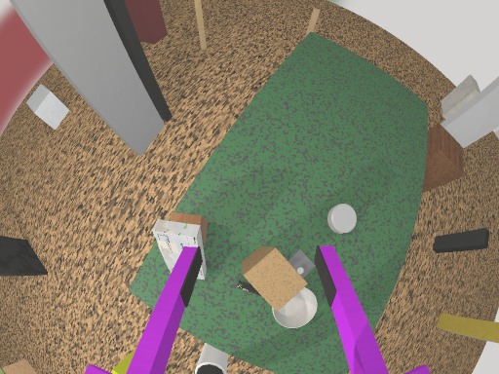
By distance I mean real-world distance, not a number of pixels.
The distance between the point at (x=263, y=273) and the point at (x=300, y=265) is 26.6 centimeters.
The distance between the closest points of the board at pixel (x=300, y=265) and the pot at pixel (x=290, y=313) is 1.3 centimeters.
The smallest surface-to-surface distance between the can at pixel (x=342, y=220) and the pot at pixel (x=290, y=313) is 17.9 centimeters.
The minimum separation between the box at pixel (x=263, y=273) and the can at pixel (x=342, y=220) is 18.5 centimeters.
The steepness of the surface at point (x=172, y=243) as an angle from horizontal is 55 deg.
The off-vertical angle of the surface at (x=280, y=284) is 90 deg.
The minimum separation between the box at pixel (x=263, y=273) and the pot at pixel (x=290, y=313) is 3.8 centimeters.
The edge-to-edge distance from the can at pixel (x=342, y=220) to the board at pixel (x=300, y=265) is 10.7 centimeters.
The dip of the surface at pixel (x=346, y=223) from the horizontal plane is 0 deg.
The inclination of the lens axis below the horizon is 74 deg.
